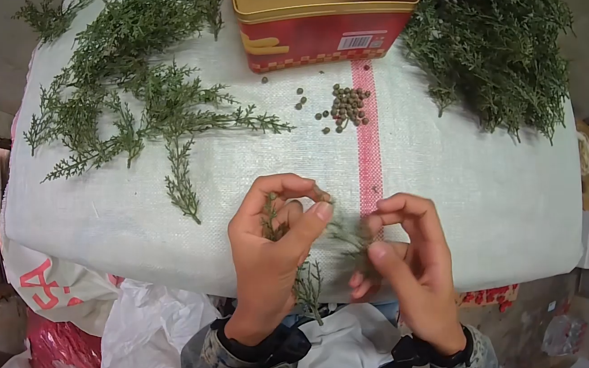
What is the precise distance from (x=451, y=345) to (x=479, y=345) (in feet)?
0.296

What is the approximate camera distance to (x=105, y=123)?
0.304 m

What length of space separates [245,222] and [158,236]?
134 mm

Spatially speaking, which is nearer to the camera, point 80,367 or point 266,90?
point 266,90

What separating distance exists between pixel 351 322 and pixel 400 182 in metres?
0.219

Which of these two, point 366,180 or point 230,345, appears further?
point 366,180

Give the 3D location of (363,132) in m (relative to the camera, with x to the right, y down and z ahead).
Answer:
(0.083, -0.062, 0.322)

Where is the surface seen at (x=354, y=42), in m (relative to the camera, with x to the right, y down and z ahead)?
(0.071, -0.165, 0.287)

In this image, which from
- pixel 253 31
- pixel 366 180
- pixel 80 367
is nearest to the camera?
pixel 253 31

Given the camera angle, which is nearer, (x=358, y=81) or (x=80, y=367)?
(x=358, y=81)

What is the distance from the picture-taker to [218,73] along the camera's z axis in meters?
0.317

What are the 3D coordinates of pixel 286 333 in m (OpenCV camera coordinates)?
(-0.007, 0.159, 0.264)

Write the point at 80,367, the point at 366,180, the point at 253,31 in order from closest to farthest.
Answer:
the point at 253,31
the point at 366,180
the point at 80,367

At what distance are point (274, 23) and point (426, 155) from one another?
23.5cm

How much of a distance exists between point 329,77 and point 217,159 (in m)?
0.170

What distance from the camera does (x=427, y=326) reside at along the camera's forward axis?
20.0 centimetres

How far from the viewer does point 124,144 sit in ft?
0.918

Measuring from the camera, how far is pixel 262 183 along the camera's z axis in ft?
0.779

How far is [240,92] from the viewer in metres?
0.320

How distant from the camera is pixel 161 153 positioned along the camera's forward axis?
1.011ft

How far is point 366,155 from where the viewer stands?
31.9cm

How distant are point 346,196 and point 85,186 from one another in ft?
1.111

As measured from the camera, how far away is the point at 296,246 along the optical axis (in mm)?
206
